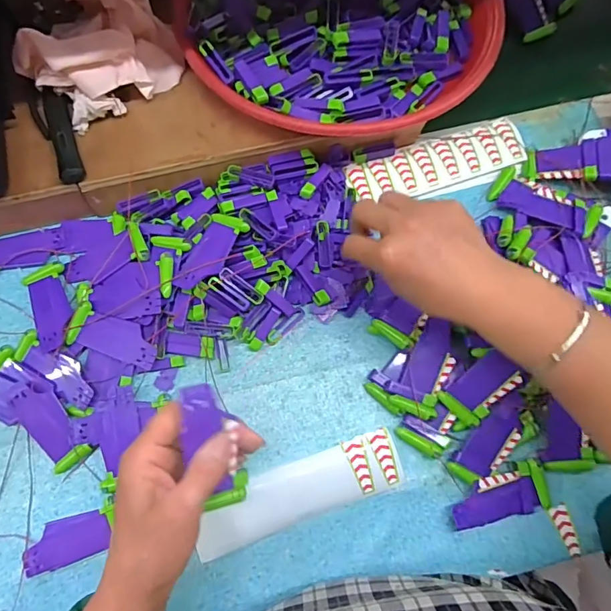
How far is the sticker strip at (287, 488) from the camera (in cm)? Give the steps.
Edges: (198, 533), (397, 452)
Physical size ~ 19.1 cm
Apparent size = sqrt((397 - 198)**2 + (533 - 452)**2) = 215 px
Focal length ~ 450 px
Distance = focal length * physical size / apparent size = 450 * 19.1 / 215 = 40.0 cm
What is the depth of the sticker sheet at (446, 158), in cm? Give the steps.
Edges: (348, 187), (524, 141)
Physical size ~ 19.2 cm
Apparent size = sqrt((524 - 348)**2 + (187 - 141)**2) = 182 px
Distance = focal length * physical size / apparent size = 450 * 19.2 / 182 = 47.5 cm
